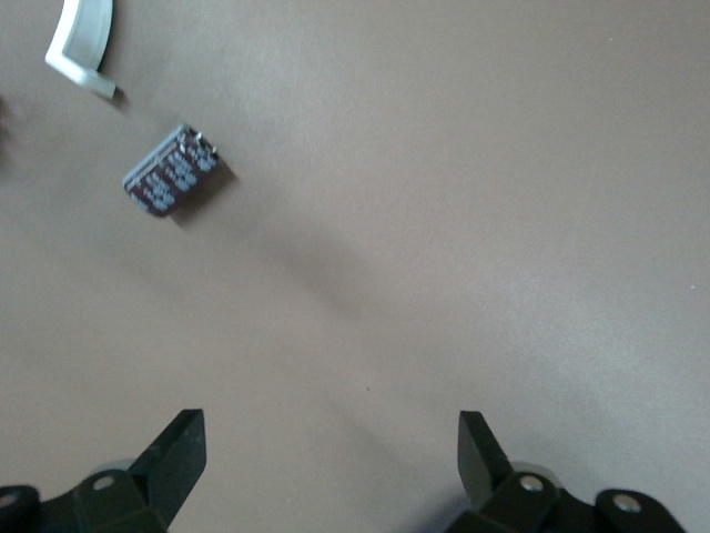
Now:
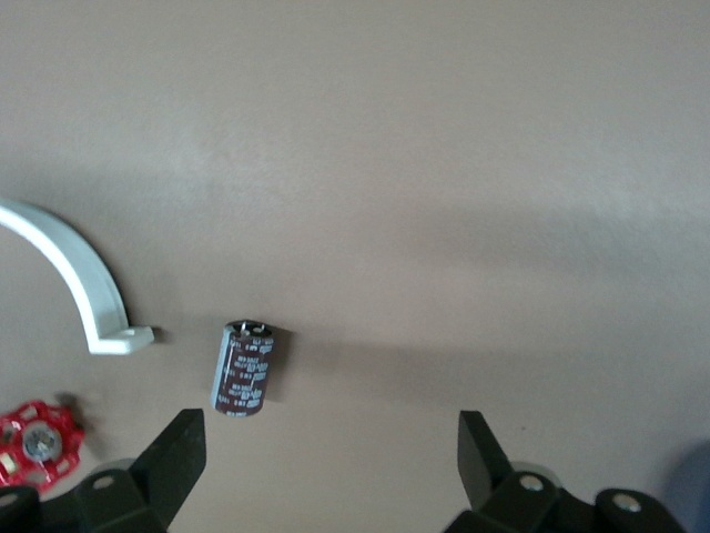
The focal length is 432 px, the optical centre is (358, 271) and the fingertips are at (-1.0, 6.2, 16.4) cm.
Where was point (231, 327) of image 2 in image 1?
[187, 127]
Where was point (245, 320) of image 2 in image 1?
[202, 135]
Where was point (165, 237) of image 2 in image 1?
[184, 18]
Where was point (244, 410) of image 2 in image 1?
[149, 204]
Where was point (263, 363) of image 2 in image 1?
[193, 176]
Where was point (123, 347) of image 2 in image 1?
[79, 75]
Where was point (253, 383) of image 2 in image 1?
[172, 187]
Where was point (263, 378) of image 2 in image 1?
[184, 190]
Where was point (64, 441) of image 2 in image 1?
out of view
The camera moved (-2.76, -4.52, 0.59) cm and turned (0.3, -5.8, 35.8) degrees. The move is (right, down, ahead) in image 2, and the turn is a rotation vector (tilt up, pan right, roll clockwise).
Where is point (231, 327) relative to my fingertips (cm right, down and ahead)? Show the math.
Match in image 1: (187, 127)
Lens distortion: small
Without the rotation = (187, 127) rotated by (-0.3, 5.8, -35.8) degrees = (185, 244)
Disparity in y = 244 - 327 = -83 px
Pixels from centre = 244 - 271 = -27 px
Depth = (focal length × move down - pixels from centre × move ahead) / disparity = (432 × (-4.52) - (-27) × 0.59) / (-83) = (-1952.64 - (-15.93)) / (-83) = -1936.71 / (-83) = 23.3 cm
Right of the camera = (x - centre x) × depth / focal length = (231 - 358) × 23.3 / 432 = -6.8 cm
Down from the camera = (y - centre y) × depth / focal length = (327 - 271) × 23.3 / 432 = 3.0 cm
From the fingertips = (right, down, depth) - fingertips = (-6.8, 3.0, 23.3) - (-1.0, 6.2, 16.4) = (-5.8, -3.2, 6.9) cm
Between the fingers? no
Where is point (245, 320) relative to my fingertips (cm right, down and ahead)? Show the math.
Match in image 1: (202, 135)
Lens distortion: small
Without the rotation = (202, 135) rotated by (-0.3, 5.8, -35.8) degrees = (201, 242)
Disparity in y = 242 - 320 = -78 px
Pixels from centre = 242 - 271 = -29 px
Depth = (focal length × move down - pixels from centre × move ahead) / disparity = (432 × (-4.52) - (-29) × 0.59) / (-78) = (-1952.64 - (-17.11)) / (-78) = -1935.53 / (-78) = 24.8 cm
Right of the camera = (x - centre x) × depth / focal length = (245 - 358) × 24.8 / 432 = -6.5 cm
Down from the camera = (y - centre y) × depth / focal length = (320 - 271) × 24.8 / 432 = 2.8 cm
From the fingertips = (right, down, depth) - fingertips = (-6.5, 2.8, 24.8) - (-1.0, 6.2, 16.4) = (-5.5, -3.4, 8.4) cm
Between the fingers? no
